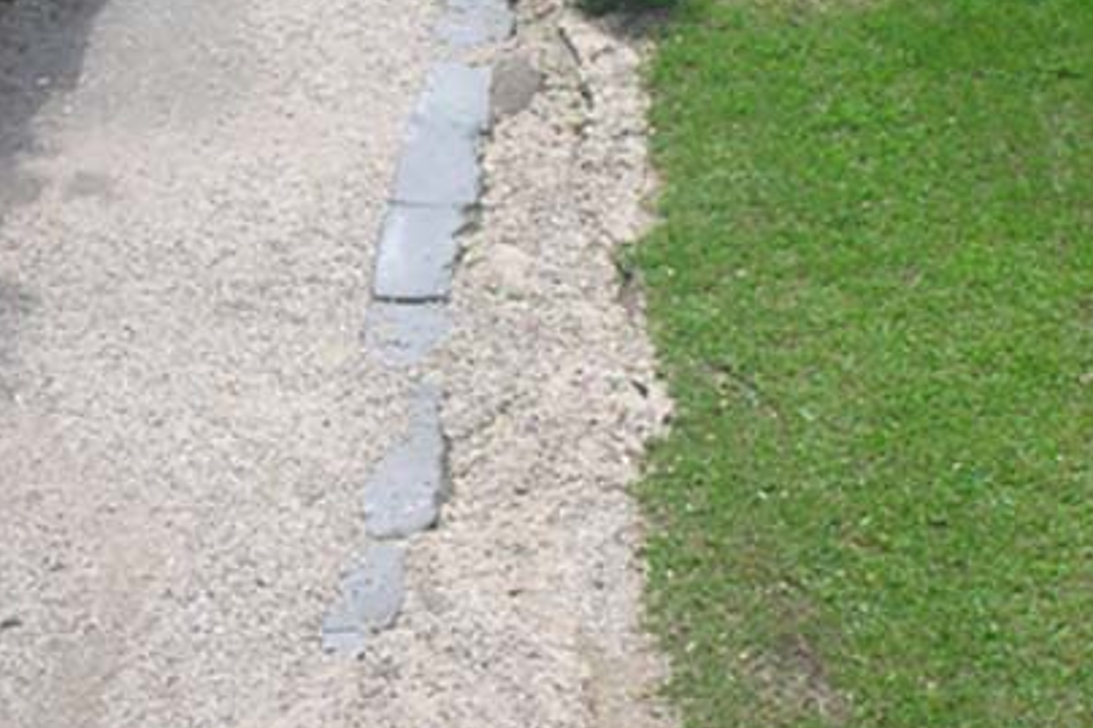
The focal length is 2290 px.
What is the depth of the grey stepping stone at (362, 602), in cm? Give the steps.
Edge pixels: (393, 540), (348, 651)
Real span ≈ 35.4 cm
Span in pixels = √((393 − 348)² + (651 − 540)²) = 120 px
Depth = focal length × real span / span in pixels = 2290 × 35.4 / 120 = 675.5 cm
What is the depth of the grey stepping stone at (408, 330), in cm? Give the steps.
Edge pixels: (368, 332), (448, 332)
Real span ≈ 28.6 cm
Span in pixels = 448 − 368 = 80 px
Depth = focal length × real span / span in pixels = 2290 × 28.6 / 80 = 818.7 cm
